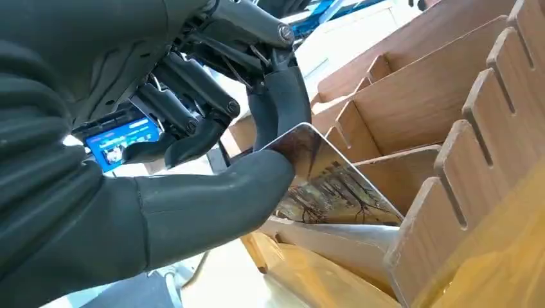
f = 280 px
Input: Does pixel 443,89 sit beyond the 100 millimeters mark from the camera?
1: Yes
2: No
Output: 1: Yes
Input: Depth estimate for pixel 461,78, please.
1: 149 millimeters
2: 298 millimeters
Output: 1: 149 millimeters
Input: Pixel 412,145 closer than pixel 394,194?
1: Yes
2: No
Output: 2: No
